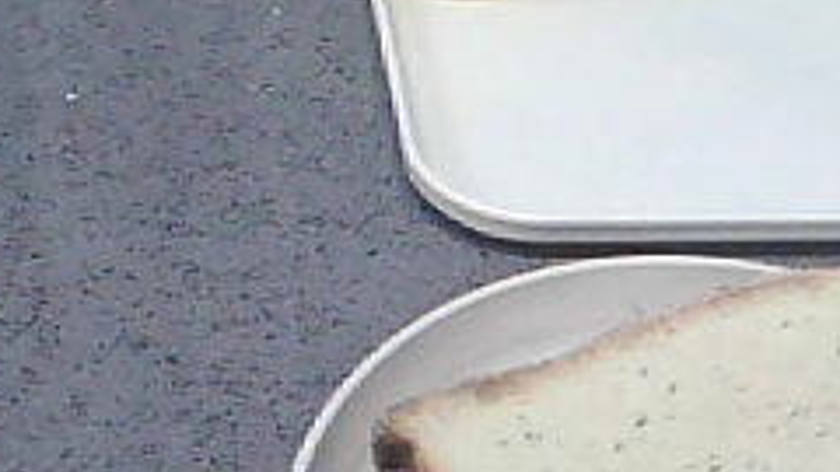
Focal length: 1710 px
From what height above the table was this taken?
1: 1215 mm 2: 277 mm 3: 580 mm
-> 2
